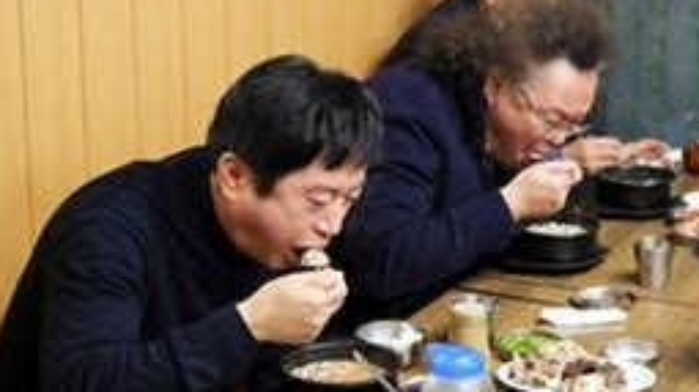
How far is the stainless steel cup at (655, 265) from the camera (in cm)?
290.7
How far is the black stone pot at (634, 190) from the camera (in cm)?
346.5
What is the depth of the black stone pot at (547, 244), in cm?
299.8
